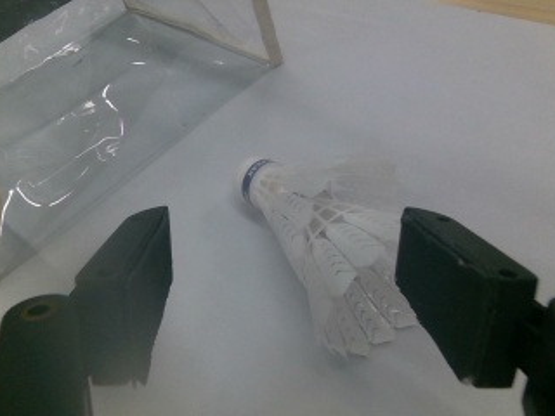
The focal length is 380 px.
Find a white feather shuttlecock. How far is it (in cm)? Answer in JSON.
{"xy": [318, 241], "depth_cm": 13.8}
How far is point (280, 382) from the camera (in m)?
0.15
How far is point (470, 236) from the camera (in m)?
0.08
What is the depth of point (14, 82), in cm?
34.2
